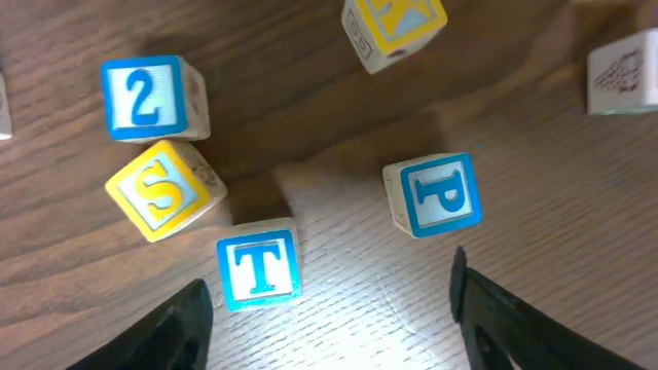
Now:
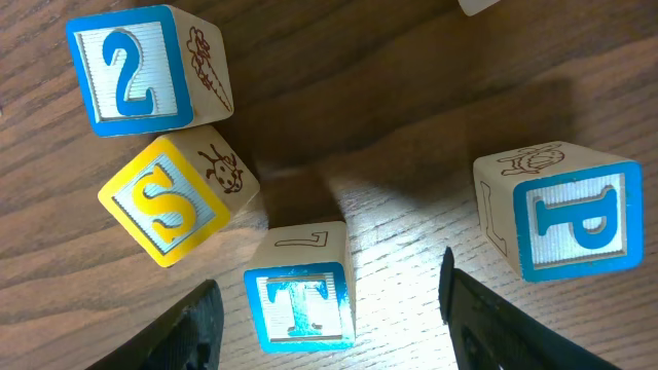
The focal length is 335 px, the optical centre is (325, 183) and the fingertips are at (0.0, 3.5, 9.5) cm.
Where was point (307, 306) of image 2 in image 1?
[265, 268]
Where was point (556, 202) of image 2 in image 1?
[427, 181]
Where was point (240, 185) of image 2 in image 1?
[215, 183]
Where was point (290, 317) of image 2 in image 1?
[252, 278]
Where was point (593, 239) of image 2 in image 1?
[452, 205]
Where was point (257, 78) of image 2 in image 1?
[228, 111]
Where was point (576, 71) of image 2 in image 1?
[440, 108]
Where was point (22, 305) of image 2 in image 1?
out of view
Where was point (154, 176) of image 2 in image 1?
[154, 169]
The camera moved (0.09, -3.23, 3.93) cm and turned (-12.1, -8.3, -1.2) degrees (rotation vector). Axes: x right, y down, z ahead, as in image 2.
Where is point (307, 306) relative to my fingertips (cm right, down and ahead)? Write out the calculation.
Same point in image 1: (265, 268)
Lens distortion: small
With the camera's turn undone = (265, 268) rotated by (12.1, 8.3, 1.2) degrees = (314, 194)
Parallax in y = 194 − 306 = -112 px
Pixels from centre = 194 − 183 = 11 px
Depth = (focal length × move down − pixels from centre × move ahead) / parallax = (335 × (-3.23) − 11 × 3.93) / (-112) = (-1082.05 − 43.23) / (-112) = -1125.28 / (-112) = 10.0 cm
Right of the camera = (x − centre x) × depth / focal length = (307 − 325) × 10.0 / 335 = -0.5 cm
Down from the camera = (y − centre y) × depth / focal length = (306 − 183) × 10.0 / 335 = 3.7 cm
From the fingertips = (right, down, depth) − fingertips = (-0.5, 3.7, 10.0) − (0.0, 3.5, 9.5) = (-0.5, 0.2, 0.5) cm
Between the fingers? yes
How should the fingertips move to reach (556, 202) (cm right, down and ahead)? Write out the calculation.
Same point in image 1: (427, 181)
Lens distortion: small
With the camera's turn undone = (427, 181) rotated by (12.1, 8.3, 1.2) degrees = (487, 110)
Parallax in y = 110 − 202 = -92 px
Pixels from centre = 110 − 183 = -73 px
Depth = (focal length × move down − pixels from centre × move ahead) / parallax = (335 × (-3.23) − (-73) × 3.93) / (-92) = (-1082.05 − (-286.89)) / (-92) = -795.16 / (-92) = 8.6 cm
Right of the camera = (x − centre x) × depth / focal length = (556 − 325) × 8.6 / 335 = 5.9 cm
Down from the camera = (y − centre y) × depth / focal length = (202 − 183) × 8.6 / 335 = 0.5 cm
From the fingertips = (right, down, depth) − fingertips = (5.9, 0.5, 8.6) − (0.0, 3.5, 9.5) = (5.9, -3.0, -0.9) cm
Between the fingers? no
